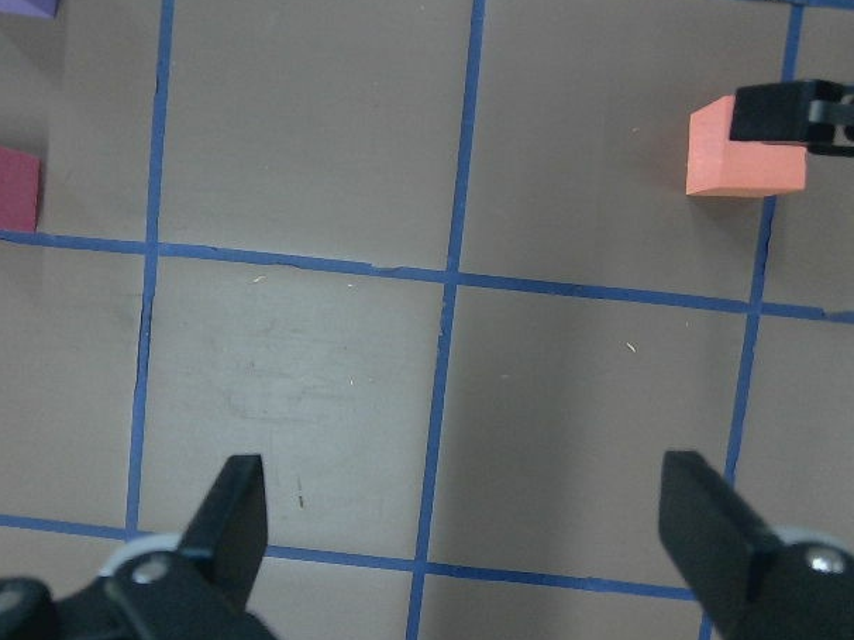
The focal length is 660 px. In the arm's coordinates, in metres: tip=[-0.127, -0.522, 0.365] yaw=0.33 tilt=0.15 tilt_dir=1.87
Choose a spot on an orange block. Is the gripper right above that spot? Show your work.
Orange block: at (727, 167)
Where the gripper would land: (438, 327)
Offset right in the picture ≈ 0.199 m
Offset up in the picture ≈ 0.114 m
Picture right, in the arm's axes = (cos(yaw), sin(yaw)) = (cos(0.33), sin(0.33)) = (0.946, 0.324)
Picture up, in the arm's axes = (-sin(yaw), cos(yaw)) = (-0.324, 0.946)
Move = offset right × picture right + offset up × picture up = 0.199 × (0.946, 0.324) + 0.114 × (-0.324, 0.946) = (0.151, 0.172) m
Goal = tip + move = (-0.127, -0.522) + (0.151, 0.172) = (0.024, -0.350) m
Length of the move = √(0.151² + 0.172²) = 0.229 m
Lined up (within 0.02 m)? 0.229 ≥ 0.02, so no
